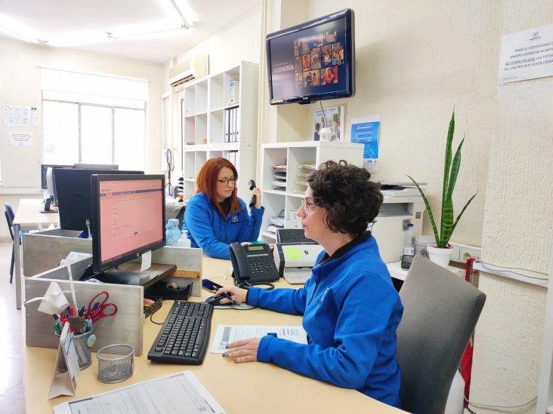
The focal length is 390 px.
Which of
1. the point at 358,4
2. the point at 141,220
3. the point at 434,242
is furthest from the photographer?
the point at 358,4

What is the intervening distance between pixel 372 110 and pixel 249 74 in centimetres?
141

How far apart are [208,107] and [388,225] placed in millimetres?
2846

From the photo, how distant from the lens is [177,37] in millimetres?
5395

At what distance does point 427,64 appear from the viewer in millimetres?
2453

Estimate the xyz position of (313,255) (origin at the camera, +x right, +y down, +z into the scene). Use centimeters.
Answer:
(19, 25, 197)

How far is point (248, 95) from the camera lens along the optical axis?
12.2 feet

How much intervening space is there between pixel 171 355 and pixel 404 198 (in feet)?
5.40

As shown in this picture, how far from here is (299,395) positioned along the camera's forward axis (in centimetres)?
96

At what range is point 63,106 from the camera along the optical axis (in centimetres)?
635

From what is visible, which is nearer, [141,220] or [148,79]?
[141,220]

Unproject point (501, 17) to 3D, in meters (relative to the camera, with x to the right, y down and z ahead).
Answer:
(1.20, -1.01, 2.06)

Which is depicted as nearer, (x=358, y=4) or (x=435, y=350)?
(x=435, y=350)

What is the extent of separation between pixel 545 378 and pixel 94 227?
5.49 feet

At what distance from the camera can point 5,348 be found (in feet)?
8.88

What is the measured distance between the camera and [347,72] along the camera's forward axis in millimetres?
2676

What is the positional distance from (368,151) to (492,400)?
5.73 feet

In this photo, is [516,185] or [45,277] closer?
[45,277]

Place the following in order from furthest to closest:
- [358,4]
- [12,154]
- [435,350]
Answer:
[12,154] > [358,4] > [435,350]

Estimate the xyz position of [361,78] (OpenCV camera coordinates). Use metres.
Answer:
(0.65, -0.98, 2.94)

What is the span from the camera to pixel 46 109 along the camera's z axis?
20.3 feet

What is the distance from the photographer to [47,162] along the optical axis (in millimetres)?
6336

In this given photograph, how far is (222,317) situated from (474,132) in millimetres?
1757
